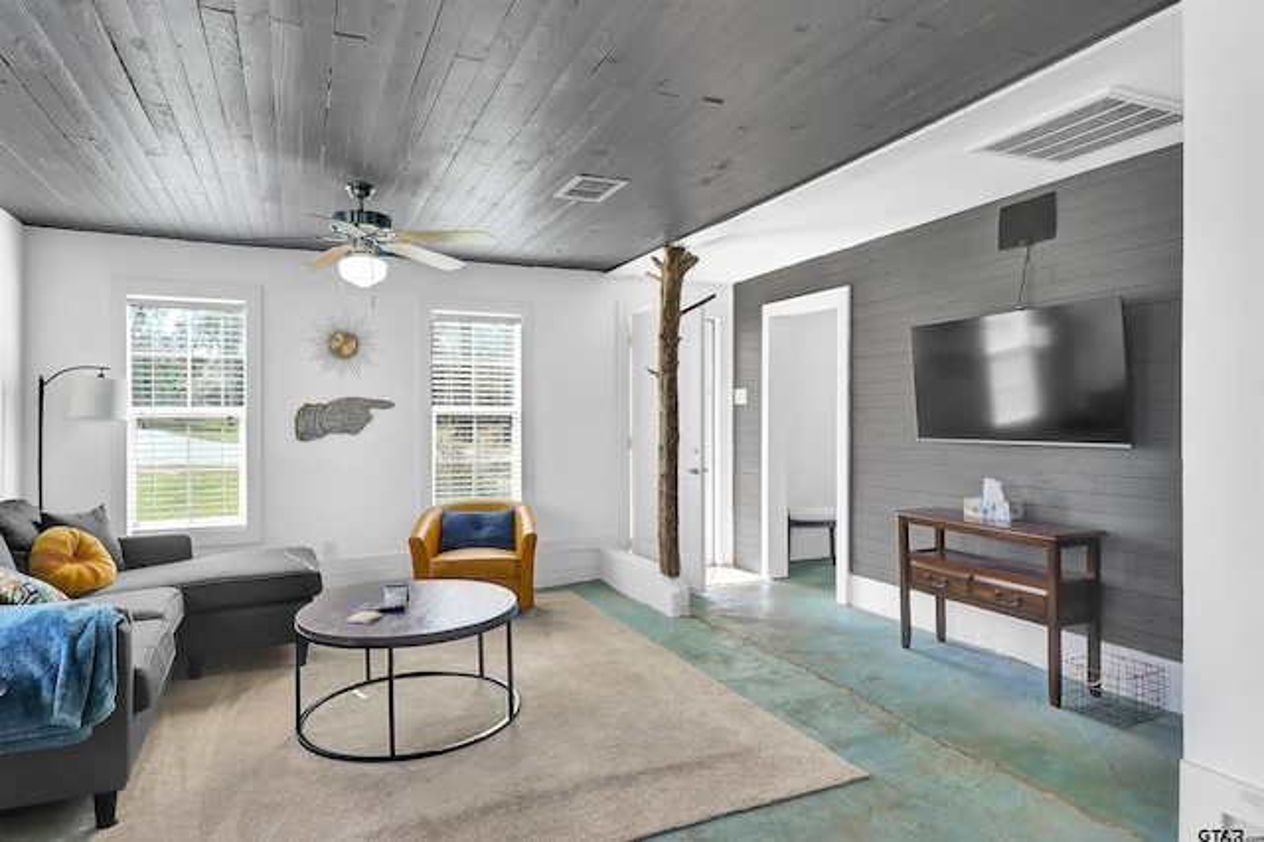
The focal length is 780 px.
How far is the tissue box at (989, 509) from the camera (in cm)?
400.4
